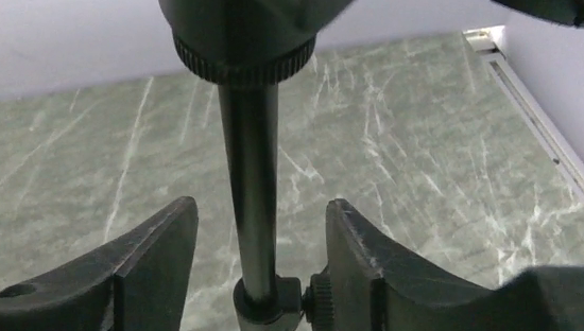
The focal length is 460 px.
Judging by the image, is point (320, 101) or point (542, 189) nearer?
point (542, 189)

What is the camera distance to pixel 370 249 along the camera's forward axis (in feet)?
0.320

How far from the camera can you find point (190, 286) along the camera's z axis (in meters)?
0.324

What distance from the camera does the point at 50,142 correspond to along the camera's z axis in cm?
39.1

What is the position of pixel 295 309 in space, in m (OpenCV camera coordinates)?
(0.001, 0.050, 0.161)

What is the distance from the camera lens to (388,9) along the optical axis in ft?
1.497

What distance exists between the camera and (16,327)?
0.048 m

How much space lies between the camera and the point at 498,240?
35.3cm

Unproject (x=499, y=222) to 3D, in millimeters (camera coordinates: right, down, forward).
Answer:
(161, 44, 362)

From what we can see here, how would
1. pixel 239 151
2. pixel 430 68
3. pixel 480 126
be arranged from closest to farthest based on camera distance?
pixel 239 151 → pixel 480 126 → pixel 430 68

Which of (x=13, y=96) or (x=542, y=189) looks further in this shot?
(x=13, y=96)

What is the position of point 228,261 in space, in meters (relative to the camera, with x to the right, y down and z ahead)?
(-0.046, 0.070, 0.336)

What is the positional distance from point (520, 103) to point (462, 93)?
2.32 inches

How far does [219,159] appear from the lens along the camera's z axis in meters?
0.387

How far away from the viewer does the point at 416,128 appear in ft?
1.356

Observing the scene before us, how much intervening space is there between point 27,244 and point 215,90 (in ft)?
0.667

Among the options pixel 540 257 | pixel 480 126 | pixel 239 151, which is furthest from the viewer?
pixel 480 126

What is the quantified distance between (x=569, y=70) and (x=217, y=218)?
350 mm

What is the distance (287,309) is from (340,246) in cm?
5.5

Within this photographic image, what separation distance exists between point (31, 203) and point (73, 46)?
0.473ft

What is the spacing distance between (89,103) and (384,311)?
0.411 metres

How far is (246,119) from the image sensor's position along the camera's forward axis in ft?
0.285

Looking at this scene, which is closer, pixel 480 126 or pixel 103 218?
pixel 103 218
